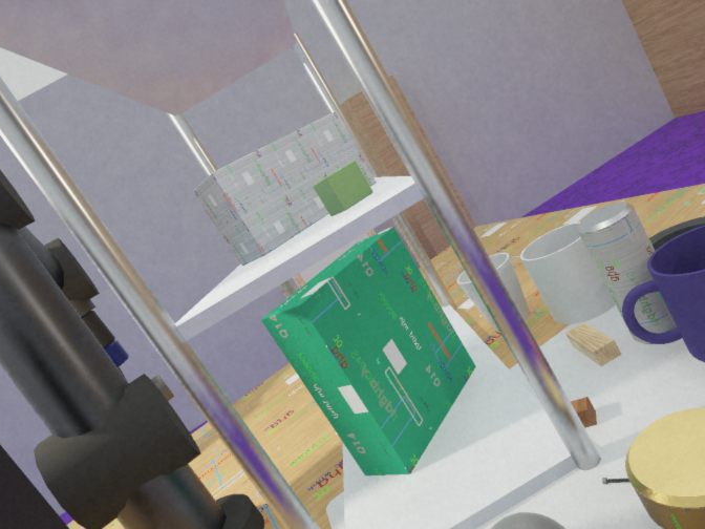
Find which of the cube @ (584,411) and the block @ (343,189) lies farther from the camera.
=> the block
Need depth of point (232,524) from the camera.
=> 0.578 m
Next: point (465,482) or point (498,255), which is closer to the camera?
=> point (465,482)
